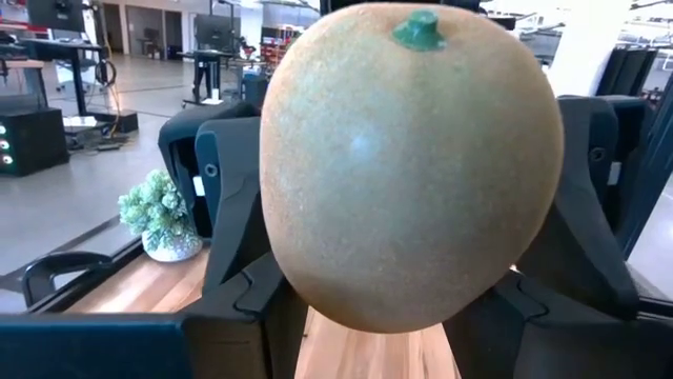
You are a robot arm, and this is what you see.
Operator: What's the range from the camera to the green stem located at [420, 30]?
A: 5.8 centimeters B: 1.8 centimeters C: 3.2 centimeters D: 10.4 centimeters
Robot: A
Operator: How far away does pixel [86, 274] sit from the point where this was shot?
A: 47.5 centimeters B: 25.9 centimeters
Robot: A
Operator: The green stem located at [420, 30] and pixel [163, 95]: distance?
A: 608.2 centimeters B: 369.5 centimeters
Robot: A
Operator: Which is at less depth: pixel [634, 78] or pixel [163, 95]?
A: pixel [163, 95] B: pixel [634, 78]
Robot: B
Operator: depth of pixel [657, 179]
A: 125.7 centimeters B: 44.5 centimeters C: 74.8 centimeters
Robot: B
Operator: depth of pixel [255, 188]
A: 11.2 centimeters B: 24.5 centimeters C: 5.2 centimeters D: 53.5 centimeters
Robot: A
Operator: From this vantage point, how far off is pixel [99, 41]?
A: 198.2 centimeters B: 374.6 centimeters
Robot: B
Operator: Tell me the distance between pixel [290, 112] and pixel [657, 179].
A: 57.7 centimeters B: 87.0 centimeters C: 131.3 centimeters
Robot: A
